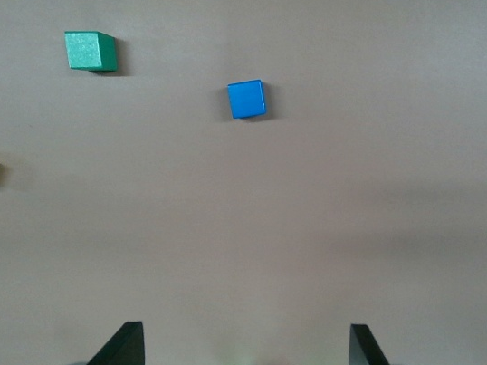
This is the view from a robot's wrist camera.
1. Which piece, right or left, would the blue block located at (246,94) land in if the picture were sliced top to bottom at a point between the blue block located at (246,94) and the green cube located at (91,52)?
right
2. If you trim the photo inward from its left edge, which gets cut off first, the green cube located at (91,52) or the blue block located at (246,94)?
the green cube
